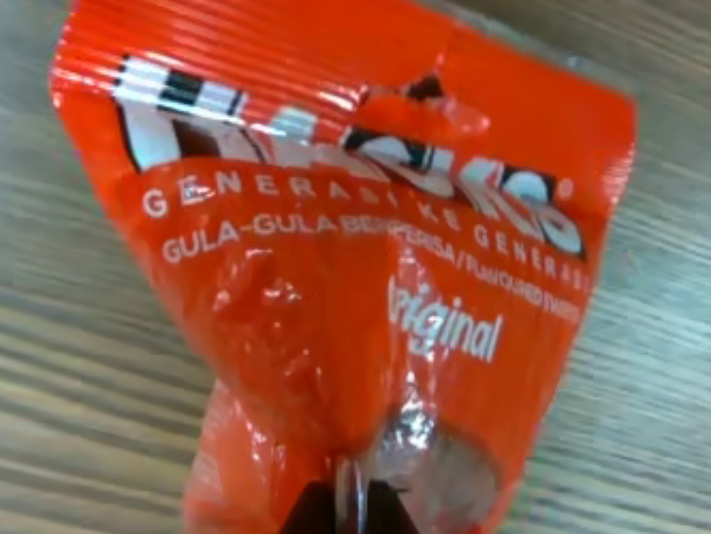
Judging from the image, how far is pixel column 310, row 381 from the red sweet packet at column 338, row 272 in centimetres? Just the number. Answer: 1.6
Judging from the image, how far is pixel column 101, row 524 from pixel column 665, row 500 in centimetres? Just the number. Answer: 14.3
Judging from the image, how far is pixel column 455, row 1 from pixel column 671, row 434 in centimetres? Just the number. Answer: 12.2
